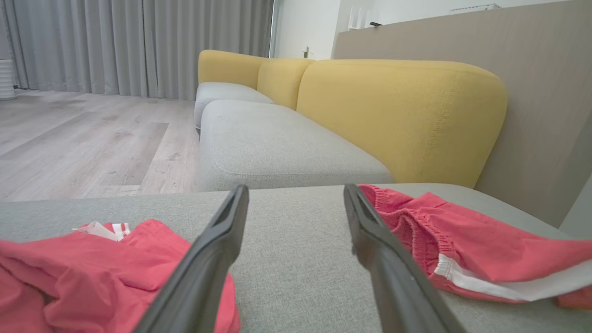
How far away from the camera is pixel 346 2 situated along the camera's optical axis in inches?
67.71

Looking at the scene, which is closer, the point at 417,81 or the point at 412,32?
the point at 417,81

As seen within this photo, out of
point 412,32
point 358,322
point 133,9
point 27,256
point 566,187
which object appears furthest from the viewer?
point 133,9

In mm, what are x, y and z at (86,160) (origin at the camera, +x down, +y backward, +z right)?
(-30, -1232, -1092)

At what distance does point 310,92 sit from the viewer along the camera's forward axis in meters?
1.481

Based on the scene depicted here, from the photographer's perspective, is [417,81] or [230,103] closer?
[417,81]

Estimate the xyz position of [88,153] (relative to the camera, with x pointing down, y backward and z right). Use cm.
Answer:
(-7.1, -131.2, -115.0)

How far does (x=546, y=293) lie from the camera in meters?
0.237

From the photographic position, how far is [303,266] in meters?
0.257

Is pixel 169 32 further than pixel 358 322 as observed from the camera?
Yes

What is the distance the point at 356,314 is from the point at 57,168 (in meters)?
1.508

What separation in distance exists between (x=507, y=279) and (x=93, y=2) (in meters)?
3.877

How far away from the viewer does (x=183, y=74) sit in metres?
3.148

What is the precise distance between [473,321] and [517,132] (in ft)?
2.627

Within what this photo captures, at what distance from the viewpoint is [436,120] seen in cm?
70.2

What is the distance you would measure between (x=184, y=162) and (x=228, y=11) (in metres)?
2.582

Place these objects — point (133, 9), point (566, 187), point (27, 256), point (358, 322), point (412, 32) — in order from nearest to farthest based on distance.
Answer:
point (27, 256)
point (358, 322)
point (566, 187)
point (412, 32)
point (133, 9)

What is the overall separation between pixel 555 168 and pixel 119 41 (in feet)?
12.474

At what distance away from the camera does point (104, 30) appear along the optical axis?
2682mm

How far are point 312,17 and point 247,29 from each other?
4.694ft

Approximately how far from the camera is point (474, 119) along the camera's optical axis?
0.708 metres

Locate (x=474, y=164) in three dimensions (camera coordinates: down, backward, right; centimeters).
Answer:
(-0.6, -78.8, 58.4)

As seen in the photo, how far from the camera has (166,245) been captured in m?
0.240
